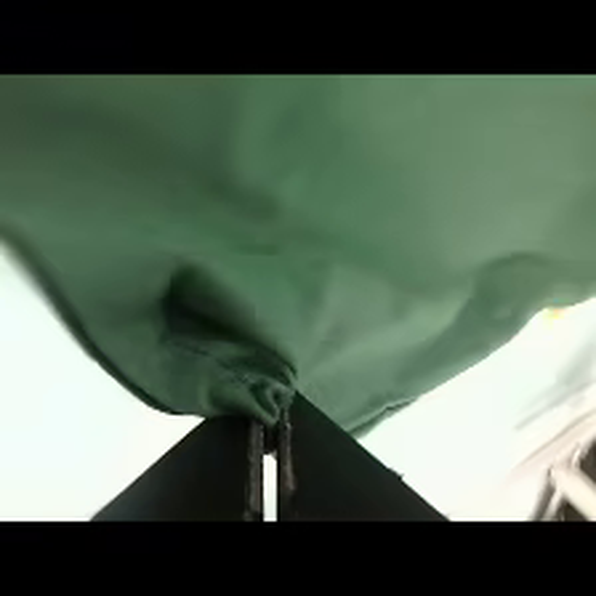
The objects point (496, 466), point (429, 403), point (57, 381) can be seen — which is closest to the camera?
point (57, 381)

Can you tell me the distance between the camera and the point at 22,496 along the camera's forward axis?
227 millimetres

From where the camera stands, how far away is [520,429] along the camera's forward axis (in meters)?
0.55

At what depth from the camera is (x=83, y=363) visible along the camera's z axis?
21.6cm

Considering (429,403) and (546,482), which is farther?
(546,482)

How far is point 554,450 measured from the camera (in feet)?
2.11

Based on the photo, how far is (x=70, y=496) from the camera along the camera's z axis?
0.24m

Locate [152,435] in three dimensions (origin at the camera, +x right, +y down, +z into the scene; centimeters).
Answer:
(-5.0, 5.0, 25.4)

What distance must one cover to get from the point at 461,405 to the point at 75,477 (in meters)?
0.29

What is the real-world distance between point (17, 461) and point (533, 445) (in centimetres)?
50.3

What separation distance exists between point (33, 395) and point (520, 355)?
36.8 cm

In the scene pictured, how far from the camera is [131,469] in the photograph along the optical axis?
255mm

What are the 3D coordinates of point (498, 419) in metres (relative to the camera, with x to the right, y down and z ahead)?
(0.174, 0.087, 0.502)

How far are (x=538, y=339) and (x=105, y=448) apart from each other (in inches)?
13.99

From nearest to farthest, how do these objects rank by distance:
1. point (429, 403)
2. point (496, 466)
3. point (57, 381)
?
1. point (57, 381)
2. point (429, 403)
3. point (496, 466)

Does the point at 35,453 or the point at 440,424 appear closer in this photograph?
the point at 35,453

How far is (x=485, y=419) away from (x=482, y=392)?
0.04m

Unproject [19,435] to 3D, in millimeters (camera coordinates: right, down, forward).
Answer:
(-86, 42, 213)

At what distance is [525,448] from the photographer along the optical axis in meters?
0.58

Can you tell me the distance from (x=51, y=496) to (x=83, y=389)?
0.05 meters

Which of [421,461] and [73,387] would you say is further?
[421,461]

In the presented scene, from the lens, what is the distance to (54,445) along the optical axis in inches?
8.83

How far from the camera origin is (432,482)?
47.4 cm
